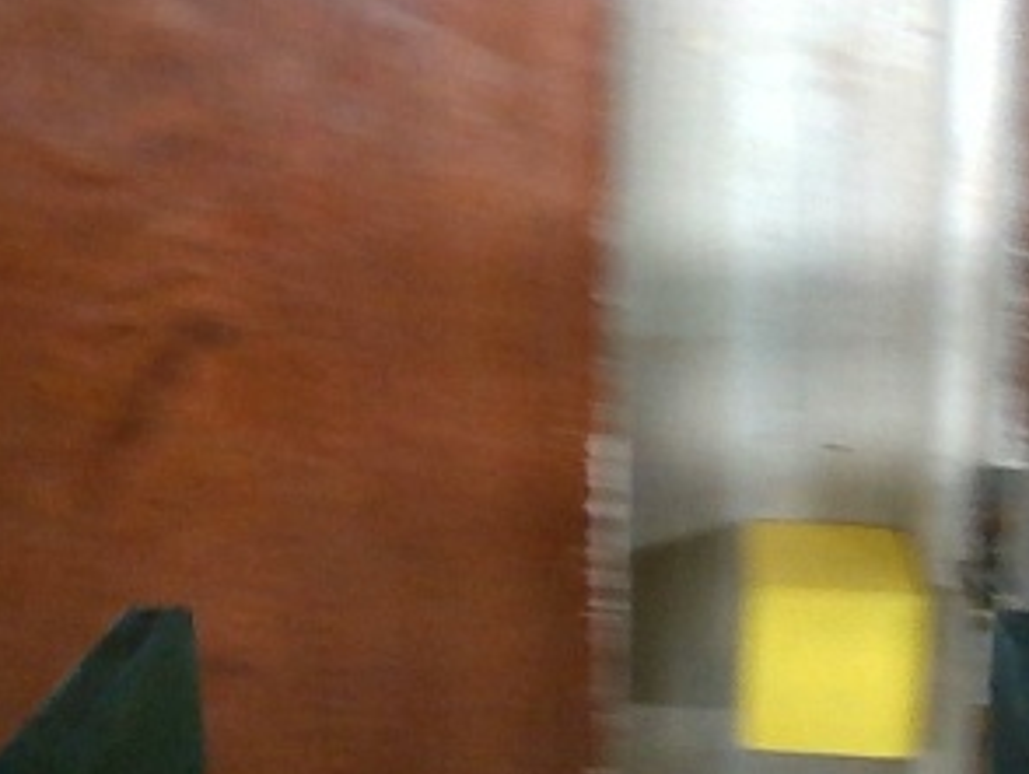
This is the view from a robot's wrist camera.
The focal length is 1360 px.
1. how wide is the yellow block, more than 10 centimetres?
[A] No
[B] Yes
A
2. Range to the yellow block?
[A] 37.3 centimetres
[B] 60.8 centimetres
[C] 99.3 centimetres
A
